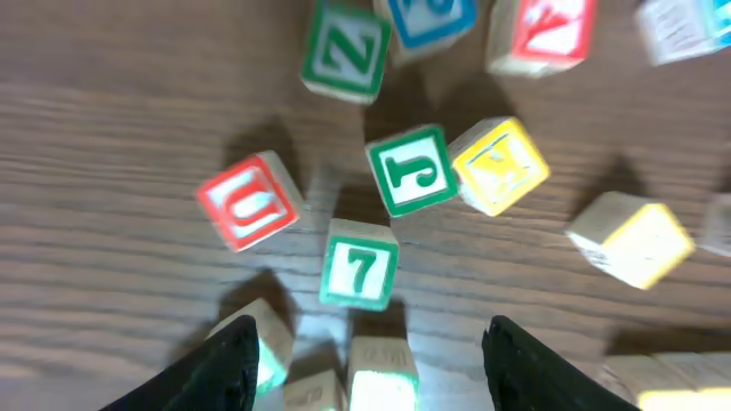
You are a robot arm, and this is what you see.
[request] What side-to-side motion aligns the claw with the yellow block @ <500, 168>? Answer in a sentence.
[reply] The lateral offset of the yellow block @ <500, 168> from the gripper fingertips is 55 mm right.
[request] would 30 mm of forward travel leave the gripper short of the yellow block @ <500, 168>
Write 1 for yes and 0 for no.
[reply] 1
